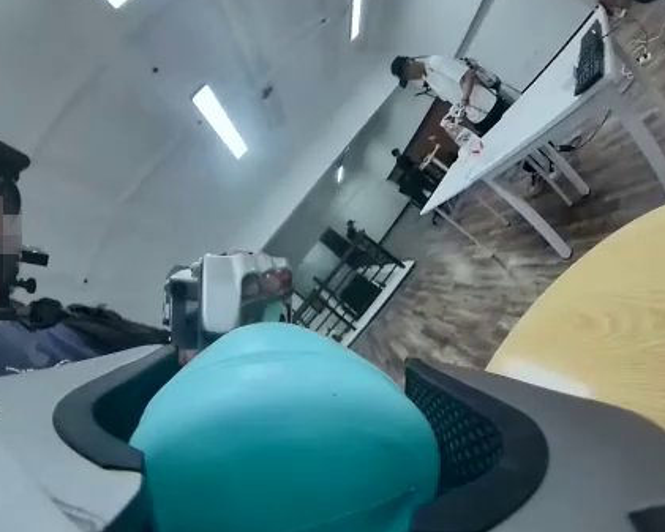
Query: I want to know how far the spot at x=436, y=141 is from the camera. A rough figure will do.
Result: The spot at x=436, y=141 sits about 609 cm away.
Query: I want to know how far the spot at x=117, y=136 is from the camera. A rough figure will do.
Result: The spot at x=117, y=136 sits about 212 cm away.
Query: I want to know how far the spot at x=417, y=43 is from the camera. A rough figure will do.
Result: The spot at x=417, y=43 sits about 406 cm away.
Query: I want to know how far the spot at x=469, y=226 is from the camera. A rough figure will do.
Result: The spot at x=469, y=226 sits about 345 cm away.
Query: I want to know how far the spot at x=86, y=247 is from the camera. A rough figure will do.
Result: The spot at x=86, y=247 sits about 276 cm away.
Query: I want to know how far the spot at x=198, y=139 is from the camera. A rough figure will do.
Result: The spot at x=198, y=139 sits about 333 cm away.
